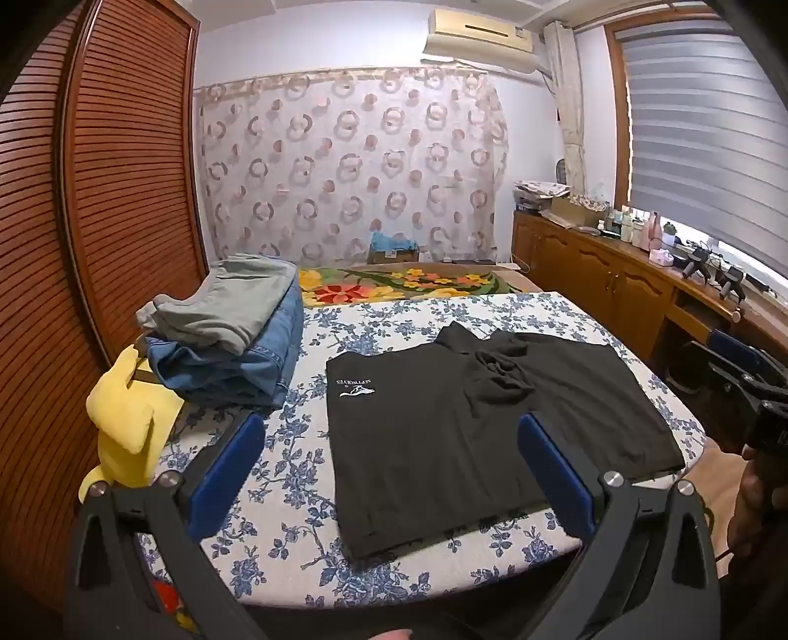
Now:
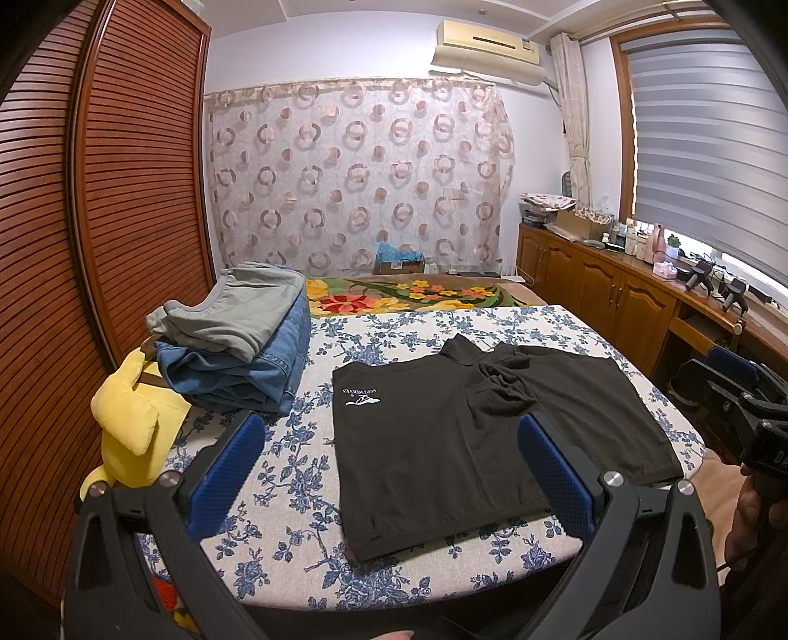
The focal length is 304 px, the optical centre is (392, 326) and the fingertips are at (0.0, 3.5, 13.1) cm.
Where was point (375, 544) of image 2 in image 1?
[372, 539]
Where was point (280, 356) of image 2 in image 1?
[272, 347]
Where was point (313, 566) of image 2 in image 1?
[310, 563]
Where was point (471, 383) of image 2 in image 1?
[468, 371]
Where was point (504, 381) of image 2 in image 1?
[501, 369]
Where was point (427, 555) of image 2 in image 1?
[426, 549]
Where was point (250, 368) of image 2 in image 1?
[242, 360]
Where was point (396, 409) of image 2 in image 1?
[391, 400]
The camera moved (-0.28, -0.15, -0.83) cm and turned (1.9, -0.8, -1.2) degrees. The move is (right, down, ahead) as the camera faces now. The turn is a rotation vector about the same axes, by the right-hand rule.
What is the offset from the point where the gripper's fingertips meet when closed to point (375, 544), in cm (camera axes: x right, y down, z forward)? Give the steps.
In image 1: (372, 539)
Lens distortion: too large to triangulate
Depth by eye ≈ 18.1 cm
Right of the camera ≈ -1.2 cm
Down from the camera ≈ 16.0 cm
Offset = (right, down, depth) - fingertips = (-1.2, 16.0, 18.1) - (0.0, 3.5, 13.1) = (-1.2, 12.5, 5.0) cm
Between the fingers? no
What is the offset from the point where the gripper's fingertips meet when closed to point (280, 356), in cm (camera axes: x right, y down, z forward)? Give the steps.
In image 1: (272, 347)
Lens distortion: small
Without the rotation = (272, 347) rotated by (-1.9, 0.8, 1.2) degrees = (276, 355)
Disparity in x = 276 - 280 = -4 px, too small to triangulate
Depth by eye ≈ 32.7 cm
Right of the camera ≈ -12.7 cm
Down from the camera ≈ 3.4 cm
Offset = (right, down, depth) - fingertips = (-12.7, 3.4, 32.7) - (0.0, 3.5, 13.1) = (-12.7, -0.1, 19.6) cm
Between the fingers? no
